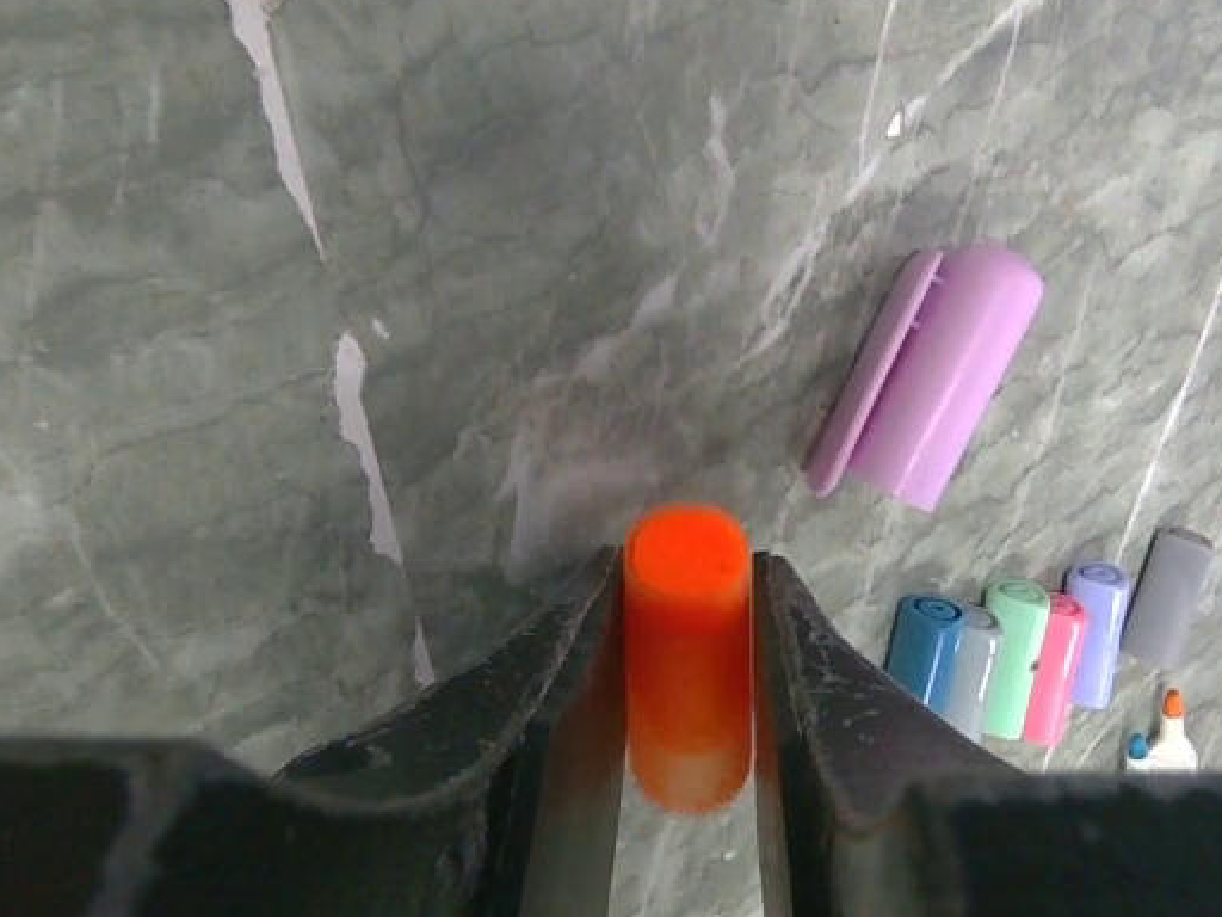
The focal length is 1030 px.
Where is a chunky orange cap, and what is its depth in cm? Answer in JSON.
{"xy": [686, 684], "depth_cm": 13.2}
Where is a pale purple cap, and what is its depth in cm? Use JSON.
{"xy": [929, 371], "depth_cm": 14.9}
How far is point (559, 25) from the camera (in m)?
0.12
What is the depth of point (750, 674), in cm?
13.6
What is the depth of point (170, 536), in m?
0.12
